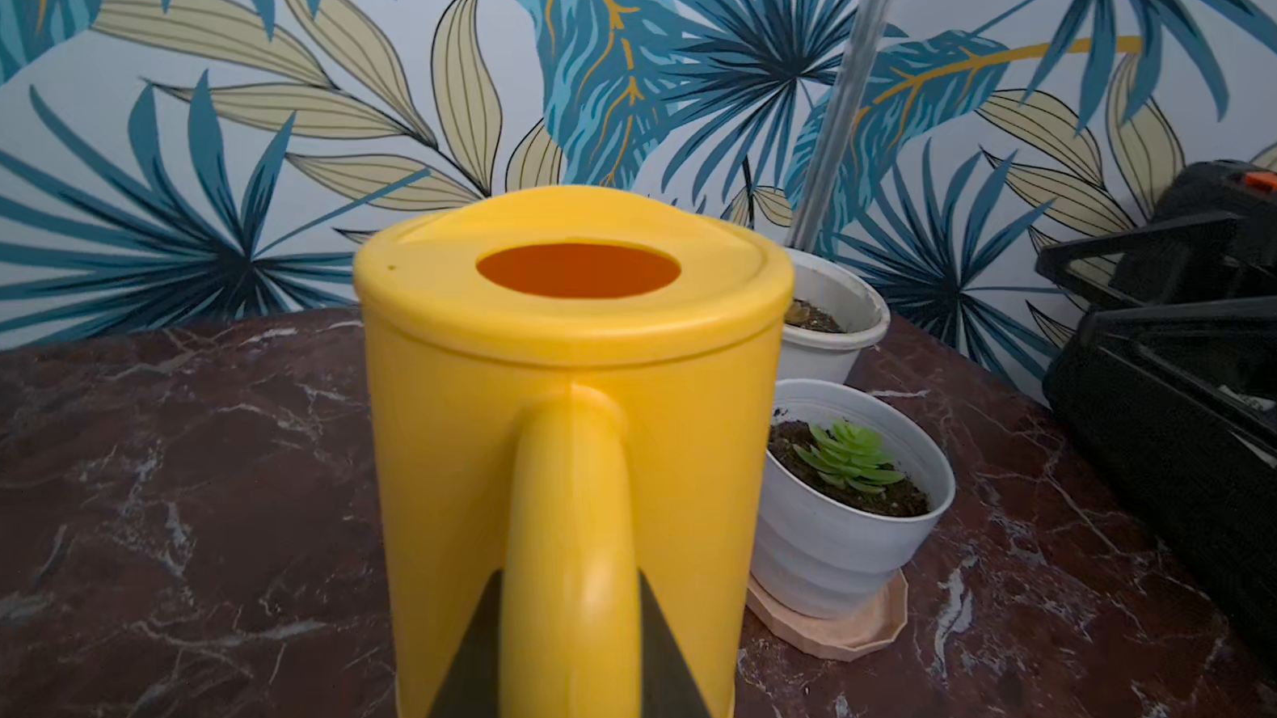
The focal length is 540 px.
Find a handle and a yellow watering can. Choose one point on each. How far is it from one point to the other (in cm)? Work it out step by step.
Handle: pixel (573, 581), depth ~ 5.9 cm
Yellow watering can: pixel (573, 315), depth ~ 8.3 cm
Difference in the image plane ~ 2.6 cm
Depth difference = 8.3 - 5.9 = 2.4 cm
Total distance = sqrt(difference in the image plane**2 + depth difference**2) = sqrt(2.6**2 + 2.4**2) = 3.5 cm
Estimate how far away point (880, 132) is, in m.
0.870
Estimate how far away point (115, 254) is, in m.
0.556
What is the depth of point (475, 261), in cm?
10.4
